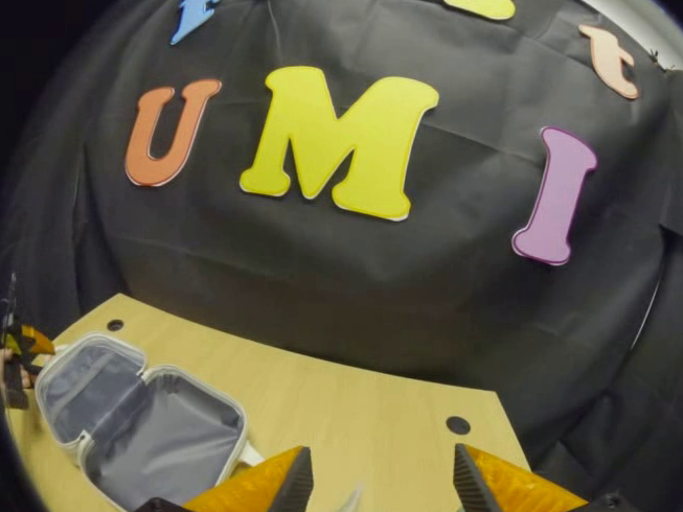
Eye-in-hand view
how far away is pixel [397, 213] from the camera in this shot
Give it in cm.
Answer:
58.5 centimeters
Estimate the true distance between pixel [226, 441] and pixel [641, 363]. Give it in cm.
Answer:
99.7 centimeters
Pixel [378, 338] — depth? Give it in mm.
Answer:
667 millimeters
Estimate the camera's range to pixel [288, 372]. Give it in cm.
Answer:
63.1 centimeters
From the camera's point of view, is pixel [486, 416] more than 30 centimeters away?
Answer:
yep
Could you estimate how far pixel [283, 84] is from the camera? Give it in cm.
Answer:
57.5 centimeters
